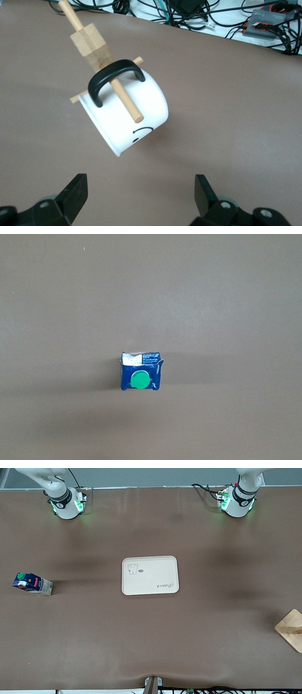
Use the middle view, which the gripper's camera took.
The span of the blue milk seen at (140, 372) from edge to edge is 2.7 in.
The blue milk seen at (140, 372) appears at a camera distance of 16.5 in.
